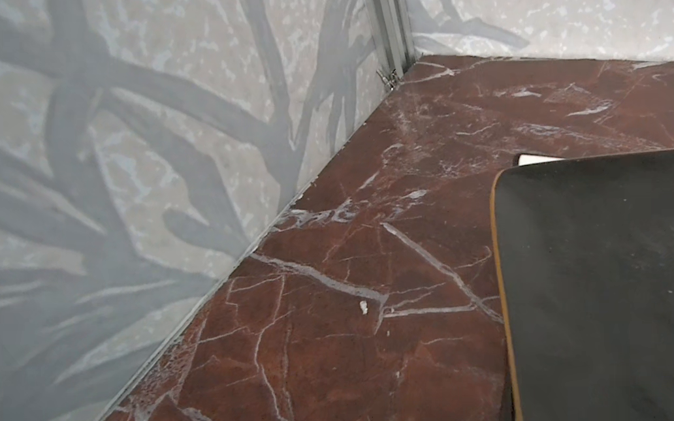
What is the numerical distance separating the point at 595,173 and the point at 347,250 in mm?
153

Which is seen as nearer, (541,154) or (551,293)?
(551,293)

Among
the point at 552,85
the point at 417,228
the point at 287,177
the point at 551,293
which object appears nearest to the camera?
the point at 551,293

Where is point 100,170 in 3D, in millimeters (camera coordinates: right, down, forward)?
(-135, -22, 305)

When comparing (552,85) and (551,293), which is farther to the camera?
(552,85)

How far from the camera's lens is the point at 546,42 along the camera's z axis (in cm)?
41.5

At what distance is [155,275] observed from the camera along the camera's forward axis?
339mm

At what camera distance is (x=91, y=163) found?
0.301m

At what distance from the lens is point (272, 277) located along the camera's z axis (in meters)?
0.289

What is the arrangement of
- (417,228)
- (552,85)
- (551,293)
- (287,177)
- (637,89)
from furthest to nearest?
1. (287,177)
2. (552,85)
3. (637,89)
4. (417,228)
5. (551,293)

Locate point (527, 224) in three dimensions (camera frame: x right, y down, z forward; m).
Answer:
(0.087, 0.006, 0.187)

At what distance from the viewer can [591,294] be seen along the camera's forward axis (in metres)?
0.153

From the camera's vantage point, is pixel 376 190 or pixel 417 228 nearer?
pixel 417 228

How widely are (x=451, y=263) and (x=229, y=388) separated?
0.130 m

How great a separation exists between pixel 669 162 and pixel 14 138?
1.090 ft

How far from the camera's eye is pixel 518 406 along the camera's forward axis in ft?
0.447

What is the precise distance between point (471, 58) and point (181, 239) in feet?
0.987

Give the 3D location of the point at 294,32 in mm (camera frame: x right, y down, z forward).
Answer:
(-32, -145, 404)

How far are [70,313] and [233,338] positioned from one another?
0.105m

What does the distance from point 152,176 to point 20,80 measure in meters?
0.082

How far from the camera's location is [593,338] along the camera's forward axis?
0.141 meters

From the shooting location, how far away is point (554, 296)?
0.519 feet

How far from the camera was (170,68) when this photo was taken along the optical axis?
32.8 centimetres
